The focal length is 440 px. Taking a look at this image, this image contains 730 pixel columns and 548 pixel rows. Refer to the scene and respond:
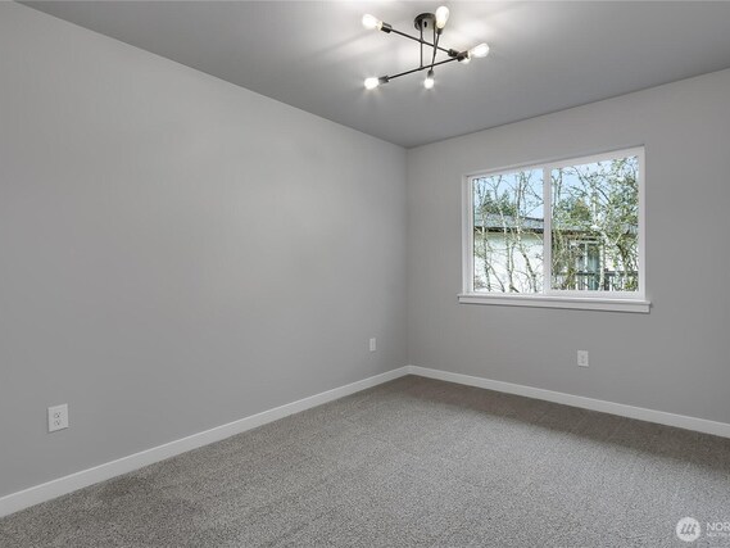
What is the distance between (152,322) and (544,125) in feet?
10.4

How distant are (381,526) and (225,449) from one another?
125cm

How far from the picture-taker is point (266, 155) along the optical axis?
315 centimetres

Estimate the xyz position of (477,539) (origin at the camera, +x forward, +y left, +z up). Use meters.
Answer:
(1.75, -0.46, -1.08)

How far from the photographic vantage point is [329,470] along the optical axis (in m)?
2.39

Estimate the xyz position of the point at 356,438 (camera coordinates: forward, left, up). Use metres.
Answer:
(2.82, 0.06, -1.06)

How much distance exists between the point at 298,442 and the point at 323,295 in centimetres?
121

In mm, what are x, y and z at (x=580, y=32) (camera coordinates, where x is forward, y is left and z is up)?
(2228, -1128, 1261)

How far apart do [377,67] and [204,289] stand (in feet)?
5.76

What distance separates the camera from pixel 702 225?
2705 millimetres

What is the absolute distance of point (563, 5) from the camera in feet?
6.59

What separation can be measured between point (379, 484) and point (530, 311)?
6.61 ft

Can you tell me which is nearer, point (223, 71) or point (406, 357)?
point (223, 71)

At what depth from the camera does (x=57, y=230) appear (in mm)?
2201

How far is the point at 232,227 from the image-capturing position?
2953mm

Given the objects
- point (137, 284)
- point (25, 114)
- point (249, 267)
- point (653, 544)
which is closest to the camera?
point (653, 544)

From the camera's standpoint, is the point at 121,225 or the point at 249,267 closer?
the point at 121,225

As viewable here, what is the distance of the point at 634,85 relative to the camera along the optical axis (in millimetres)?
2851

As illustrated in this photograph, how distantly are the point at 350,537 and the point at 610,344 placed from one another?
2349 millimetres

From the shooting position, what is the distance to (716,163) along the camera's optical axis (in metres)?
2.65

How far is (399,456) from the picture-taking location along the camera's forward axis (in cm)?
254

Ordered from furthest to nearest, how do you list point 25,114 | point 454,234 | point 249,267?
point 454,234
point 249,267
point 25,114
